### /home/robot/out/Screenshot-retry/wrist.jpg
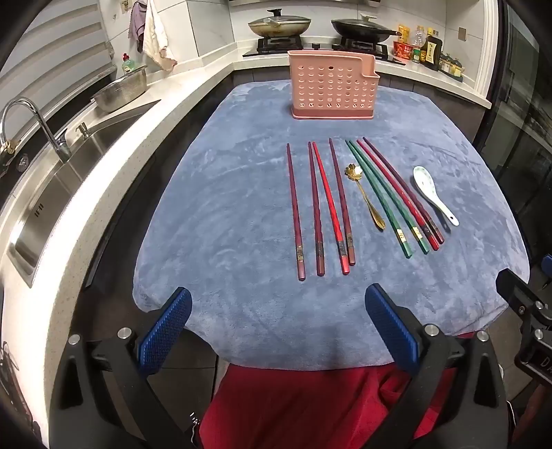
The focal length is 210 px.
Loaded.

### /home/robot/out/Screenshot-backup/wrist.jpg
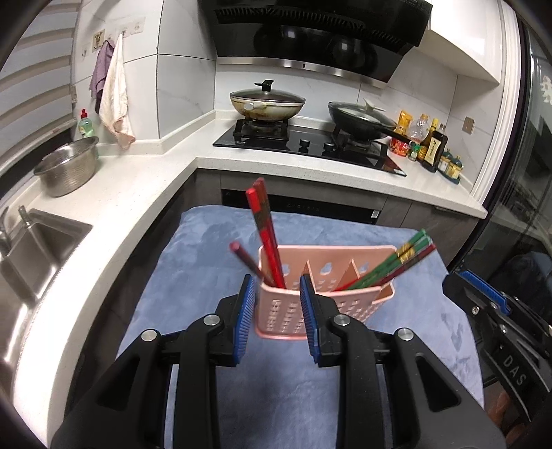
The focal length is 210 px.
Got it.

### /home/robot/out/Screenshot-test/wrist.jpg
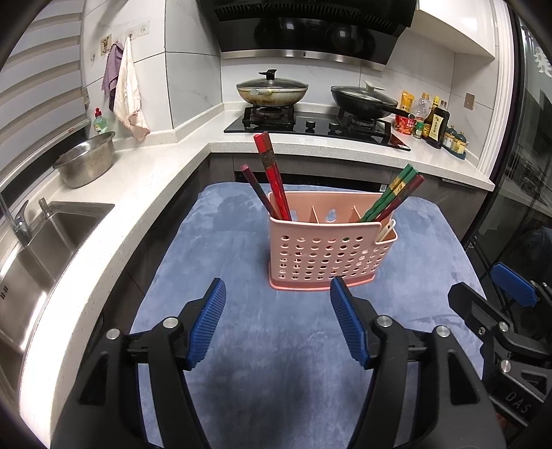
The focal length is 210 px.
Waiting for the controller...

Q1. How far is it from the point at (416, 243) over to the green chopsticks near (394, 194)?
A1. around 0.272 metres

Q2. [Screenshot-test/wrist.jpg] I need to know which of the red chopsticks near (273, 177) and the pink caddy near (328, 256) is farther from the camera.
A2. the pink caddy

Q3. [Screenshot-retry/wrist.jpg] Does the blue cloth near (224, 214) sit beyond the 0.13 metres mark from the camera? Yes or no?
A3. yes

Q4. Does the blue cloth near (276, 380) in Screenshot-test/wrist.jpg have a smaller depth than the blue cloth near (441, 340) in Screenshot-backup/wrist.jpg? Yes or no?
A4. yes

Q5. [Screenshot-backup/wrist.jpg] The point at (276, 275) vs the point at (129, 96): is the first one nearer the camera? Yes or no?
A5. yes

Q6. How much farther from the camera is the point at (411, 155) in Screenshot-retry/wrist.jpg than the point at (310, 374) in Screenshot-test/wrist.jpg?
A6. 0.096 metres

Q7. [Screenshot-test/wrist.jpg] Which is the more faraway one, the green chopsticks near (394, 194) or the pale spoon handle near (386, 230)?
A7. the pale spoon handle

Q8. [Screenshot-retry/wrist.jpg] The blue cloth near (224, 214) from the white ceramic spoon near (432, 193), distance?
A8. around 0.316 metres

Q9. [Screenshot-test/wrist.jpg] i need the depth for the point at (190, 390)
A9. around 0.202 metres

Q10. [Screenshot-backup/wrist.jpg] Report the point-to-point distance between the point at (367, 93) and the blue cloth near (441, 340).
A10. around 1.166 metres

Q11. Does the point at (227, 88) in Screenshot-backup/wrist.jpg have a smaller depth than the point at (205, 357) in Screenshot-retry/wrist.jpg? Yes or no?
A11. no

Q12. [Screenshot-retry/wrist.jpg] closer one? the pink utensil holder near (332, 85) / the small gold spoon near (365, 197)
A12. the small gold spoon

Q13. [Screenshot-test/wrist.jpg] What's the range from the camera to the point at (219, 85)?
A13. around 1.004 metres

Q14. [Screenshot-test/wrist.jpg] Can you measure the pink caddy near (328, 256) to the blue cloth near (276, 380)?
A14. around 0.183 metres

